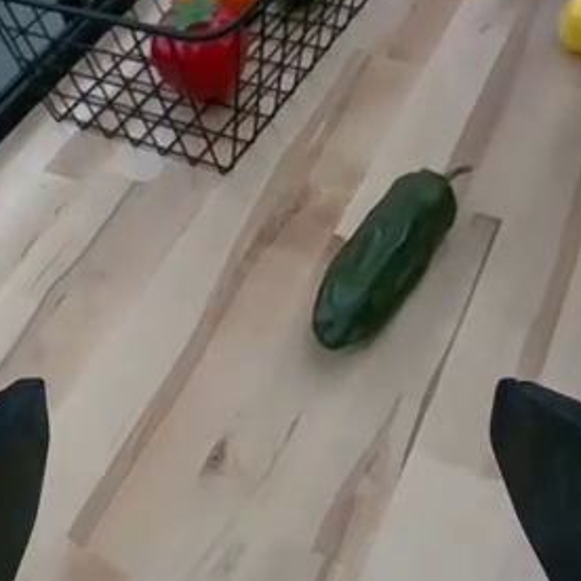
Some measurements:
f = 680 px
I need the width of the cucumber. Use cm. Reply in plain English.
Probably around 4.4cm.
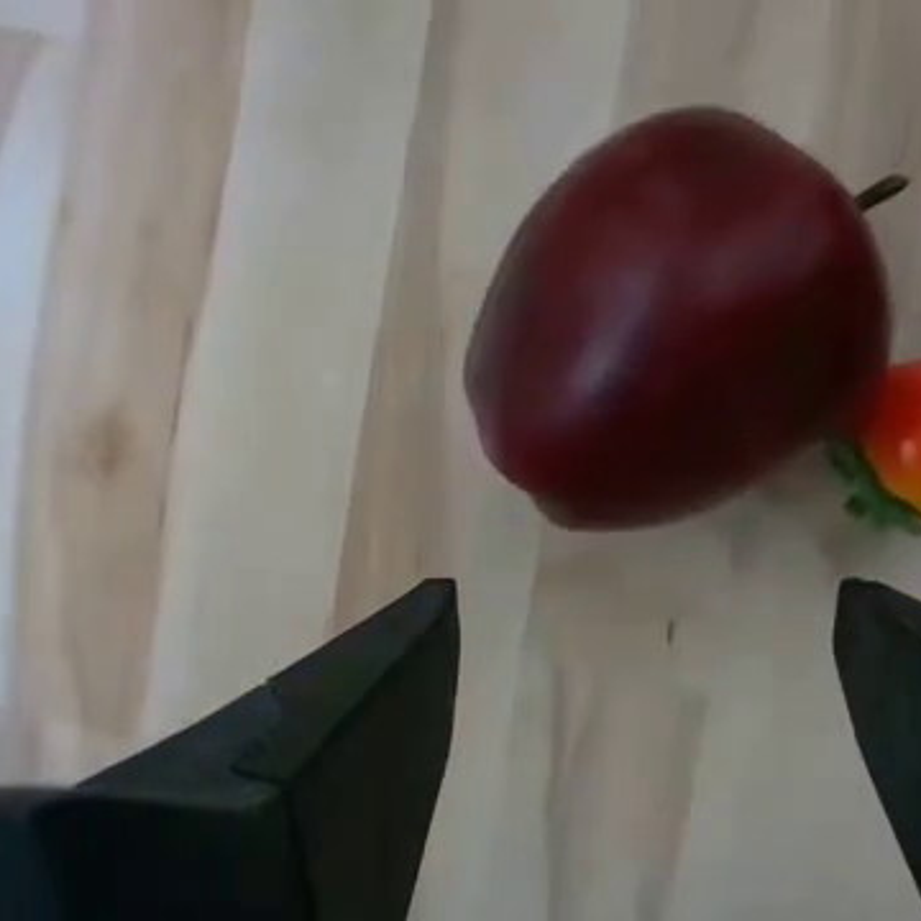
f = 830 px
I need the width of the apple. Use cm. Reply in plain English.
Probably around 7.4cm.
